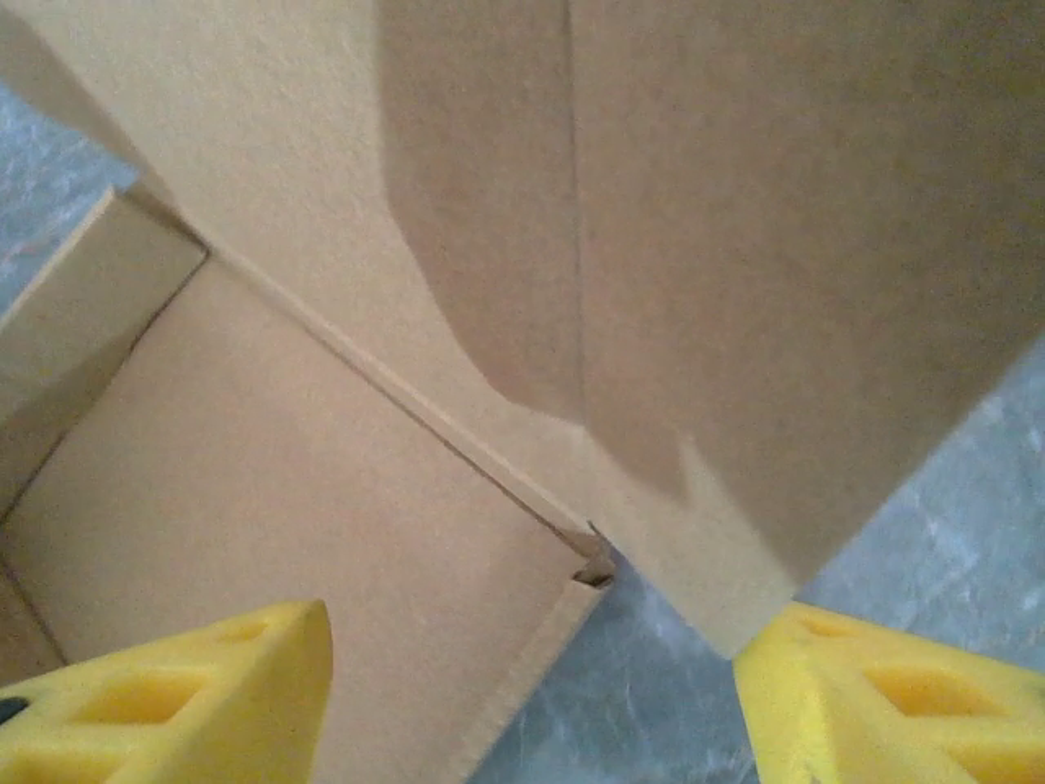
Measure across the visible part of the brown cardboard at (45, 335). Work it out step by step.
True span ≈ 3.9 cm
Endpoints: (11, 308), (104, 382)
Span in the image = sqrt((104 - 11)^2 + (382 - 308)^2) = 119 px
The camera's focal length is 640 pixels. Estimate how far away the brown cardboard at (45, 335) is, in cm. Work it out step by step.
Depth = focal length * true span / span in the image = 640 * 3.9 / 119 = 21.0 cm
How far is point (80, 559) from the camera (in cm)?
22.2
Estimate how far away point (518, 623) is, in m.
0.170
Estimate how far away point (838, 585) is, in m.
0.150
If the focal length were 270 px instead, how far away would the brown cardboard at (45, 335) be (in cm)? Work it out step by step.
Depth = focal length * true span / span in the image = 270 * 3.9 / 119 = 8.8 cm
